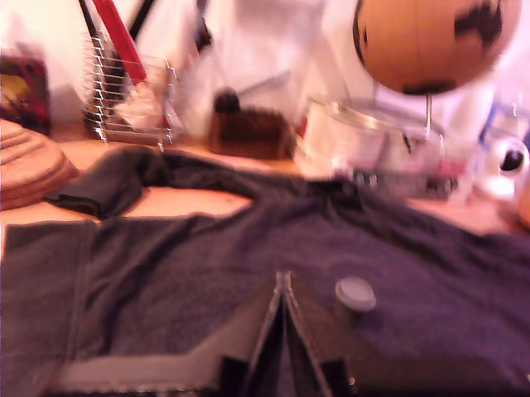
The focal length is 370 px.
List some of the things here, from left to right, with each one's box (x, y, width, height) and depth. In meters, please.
- round wooden object: [0, 120, 77, 90], 0.404 m
- dark patterned box: [0, 47, 51, 88], 0.501 m
- dark navy shirt: [2, 149, 528, 248], 0.310 m
- wire mesh basket: [83, 32, 100, 119], 0.578 m
- red handled tool: [93, 0, 54, 85], 0.514 m
- clear plastic container: [325, 103, 63, 67], 0.572 m
- small grey cylinder: [335, 277, 41, 49], 0.325 m
- orange globe: [353, 0, 169, 95], 0.604 m
- white toy with eye: [475, 137, 55, 64], 0.780 m

